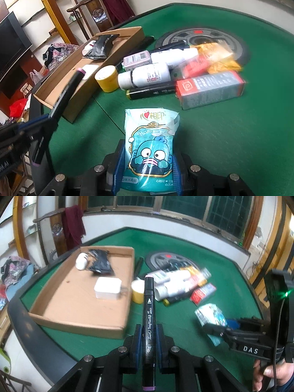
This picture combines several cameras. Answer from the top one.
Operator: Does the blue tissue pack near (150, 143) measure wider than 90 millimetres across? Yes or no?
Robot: No.
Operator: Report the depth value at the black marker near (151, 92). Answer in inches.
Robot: Approximately 7.5 inches.
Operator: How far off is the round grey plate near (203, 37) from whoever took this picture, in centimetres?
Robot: Approximately 26.8 centimetres.
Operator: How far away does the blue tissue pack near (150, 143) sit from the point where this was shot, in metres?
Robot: Approximately 0.097 metres.
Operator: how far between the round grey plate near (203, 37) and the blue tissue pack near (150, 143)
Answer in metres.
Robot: Approximately 0.297 metres.
